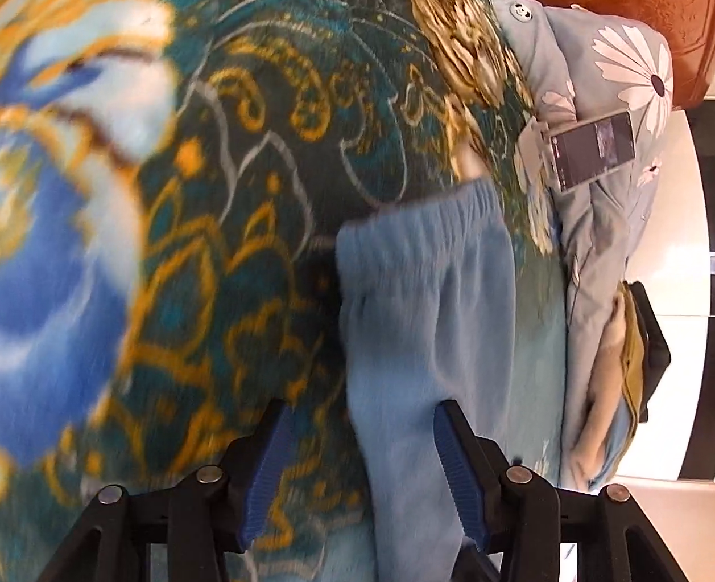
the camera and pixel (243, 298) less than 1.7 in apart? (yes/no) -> No.
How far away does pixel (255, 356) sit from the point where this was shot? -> Measured from the camera, pixel (255, 356) is 10.8 cm away.
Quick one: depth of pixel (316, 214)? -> From the viewpoint of this photo, pixel (316, 214) is 13.1 cm away.
